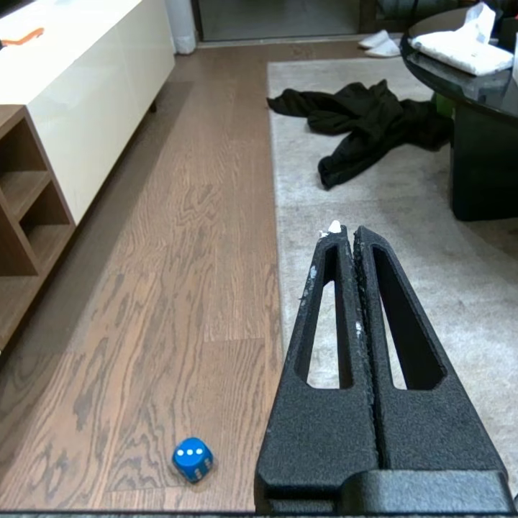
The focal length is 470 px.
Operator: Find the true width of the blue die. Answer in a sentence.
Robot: From the image, the width of the blue die is estimated at 6.8 centimeters.
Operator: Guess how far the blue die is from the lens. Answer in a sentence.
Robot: The distance between the lens and the blue die is 72.0 centimeters.
